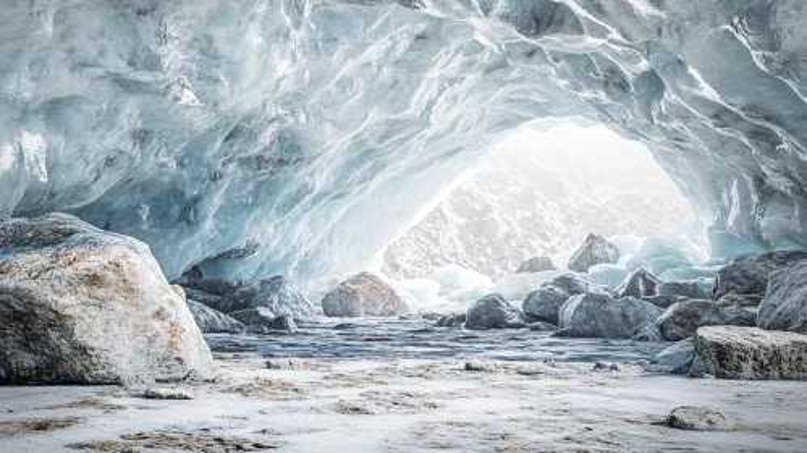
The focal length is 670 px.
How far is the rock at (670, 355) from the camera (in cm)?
451.8
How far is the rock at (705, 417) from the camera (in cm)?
224.2
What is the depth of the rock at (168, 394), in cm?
275.2
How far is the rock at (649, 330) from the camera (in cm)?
714.8
